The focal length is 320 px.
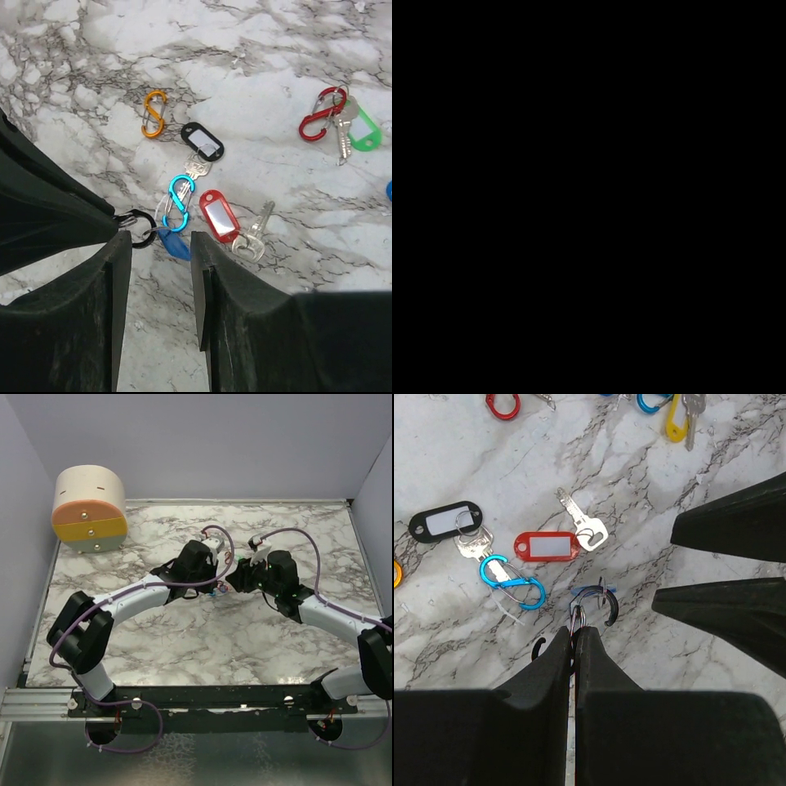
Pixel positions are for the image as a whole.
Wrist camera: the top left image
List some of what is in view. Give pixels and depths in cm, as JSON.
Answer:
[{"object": "blue tag", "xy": [176, 243], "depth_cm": 27.2}, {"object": "green tag", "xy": [362, 131], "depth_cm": 26.4}]

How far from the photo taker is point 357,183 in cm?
25.6

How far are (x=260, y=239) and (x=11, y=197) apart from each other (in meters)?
0.19

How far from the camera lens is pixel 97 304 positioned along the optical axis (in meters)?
0.08

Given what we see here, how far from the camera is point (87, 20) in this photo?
38.3 cm

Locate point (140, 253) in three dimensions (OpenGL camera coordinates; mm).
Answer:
(-49, -51, -282)

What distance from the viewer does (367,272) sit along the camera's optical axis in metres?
0.24

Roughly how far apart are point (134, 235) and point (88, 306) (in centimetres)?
22.0

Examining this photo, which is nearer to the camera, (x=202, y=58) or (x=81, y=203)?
(x=81, y=203)

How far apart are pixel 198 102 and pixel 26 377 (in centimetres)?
29.0

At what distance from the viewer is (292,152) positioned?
27.5 cm

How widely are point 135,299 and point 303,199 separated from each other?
6.35 inches

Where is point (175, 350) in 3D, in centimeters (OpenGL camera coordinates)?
(-1.7, -12.2, -25.2)

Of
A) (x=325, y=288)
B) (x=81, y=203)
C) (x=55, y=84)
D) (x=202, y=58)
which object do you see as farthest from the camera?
(x=55, y=84)

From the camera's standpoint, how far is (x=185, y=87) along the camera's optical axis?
0.32m

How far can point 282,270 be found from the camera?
25.0cm

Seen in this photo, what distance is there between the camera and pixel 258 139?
0.28m

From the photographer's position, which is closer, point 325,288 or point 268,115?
point 325,288
